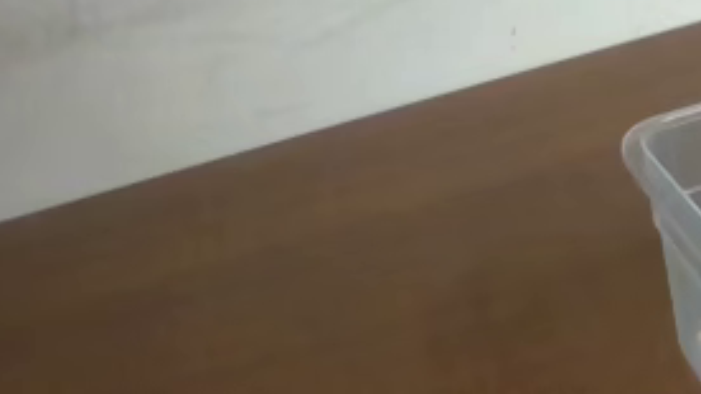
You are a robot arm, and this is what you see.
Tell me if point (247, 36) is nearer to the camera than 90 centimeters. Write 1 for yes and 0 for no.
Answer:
1
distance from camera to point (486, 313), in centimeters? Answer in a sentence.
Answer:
Point (486, 313) has a depth from the camera of 39.7 centimeters.
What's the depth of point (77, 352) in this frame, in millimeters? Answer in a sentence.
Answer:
Relative to the camera, point (77, 352) sits at a depth of 473 millimeters.
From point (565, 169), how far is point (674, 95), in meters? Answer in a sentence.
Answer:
Point (565, 169) and point (674, 95) sit about 0.106 meters from each other.
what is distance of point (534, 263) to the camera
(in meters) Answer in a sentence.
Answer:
The z-distance from the camera to point (534, 263) is 0.418 meters.
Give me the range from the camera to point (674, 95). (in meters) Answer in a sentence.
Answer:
The z-distance from the camera to point (674, 95) is 0.526 meters.
